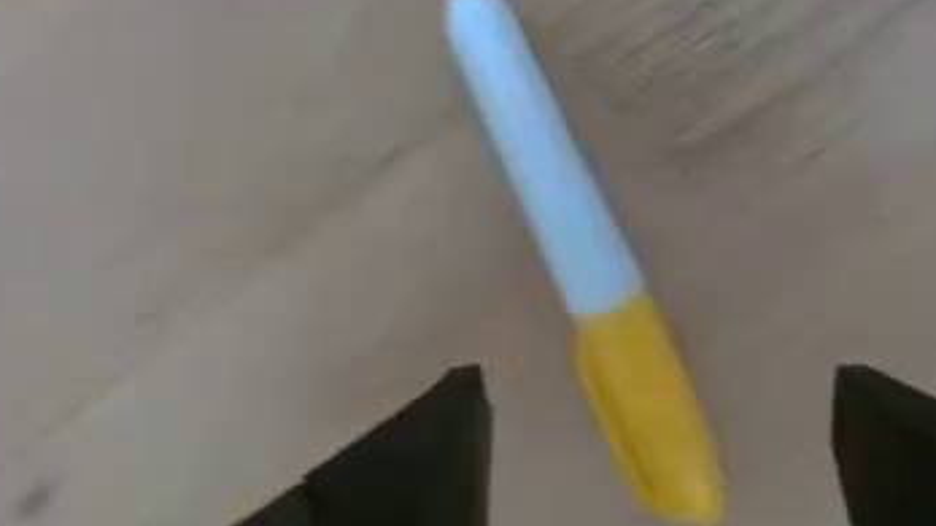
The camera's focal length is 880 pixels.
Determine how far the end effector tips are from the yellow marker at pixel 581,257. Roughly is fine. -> 0.03 metres.
